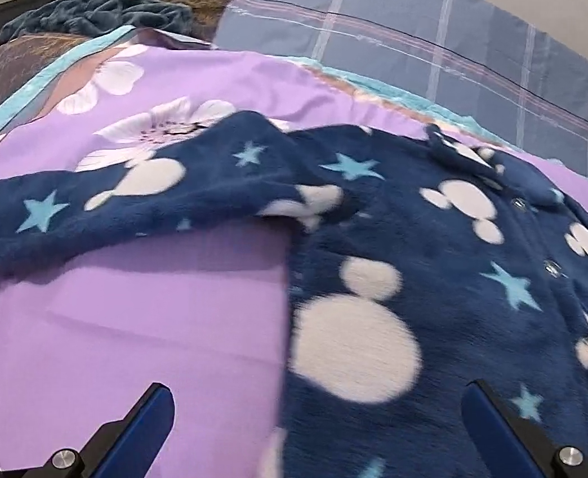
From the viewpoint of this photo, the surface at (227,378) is 5.9 in away.
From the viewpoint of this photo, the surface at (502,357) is 6.5 in away.
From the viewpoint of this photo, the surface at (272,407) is 5.5 in away.
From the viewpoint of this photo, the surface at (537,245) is 10.3 in away.
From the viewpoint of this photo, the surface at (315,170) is 10.6 in away.
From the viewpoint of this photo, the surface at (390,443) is 4.7 in away.
